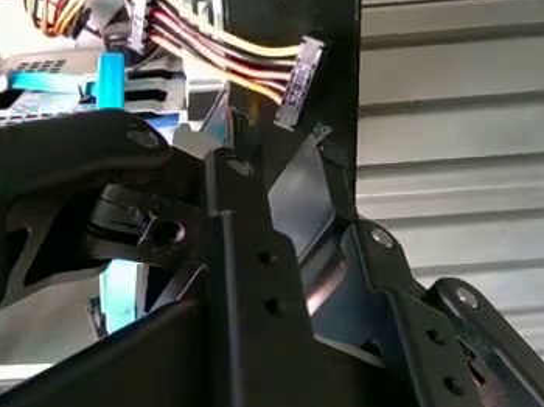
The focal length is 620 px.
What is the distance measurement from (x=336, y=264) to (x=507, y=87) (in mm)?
291

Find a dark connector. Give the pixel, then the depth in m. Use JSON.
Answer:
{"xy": [299, 78], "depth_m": 0.168}

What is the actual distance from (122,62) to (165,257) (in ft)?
0.323

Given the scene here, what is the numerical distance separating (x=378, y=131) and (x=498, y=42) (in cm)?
8.3

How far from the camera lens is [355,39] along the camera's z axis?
17.2 cm

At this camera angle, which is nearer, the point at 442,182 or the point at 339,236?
the point at 339,236

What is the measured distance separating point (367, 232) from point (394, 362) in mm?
40

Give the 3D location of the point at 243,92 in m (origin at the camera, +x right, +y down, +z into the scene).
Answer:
(-0.009, -0.033, 0.181)

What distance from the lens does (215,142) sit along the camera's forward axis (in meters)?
0.188

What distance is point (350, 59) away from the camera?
0.574 ft

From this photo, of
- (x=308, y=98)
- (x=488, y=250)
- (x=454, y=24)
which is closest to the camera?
(x=308, y=98)

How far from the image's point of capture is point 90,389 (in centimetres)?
6.7

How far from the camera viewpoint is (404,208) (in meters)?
0.412

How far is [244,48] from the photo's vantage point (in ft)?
0.560

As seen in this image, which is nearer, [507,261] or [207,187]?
[207,187]

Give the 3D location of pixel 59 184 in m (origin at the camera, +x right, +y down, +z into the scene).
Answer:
(-0.033, -0.003, 0.094)

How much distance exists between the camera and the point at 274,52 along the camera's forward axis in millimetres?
170

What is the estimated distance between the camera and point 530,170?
1.325 feet
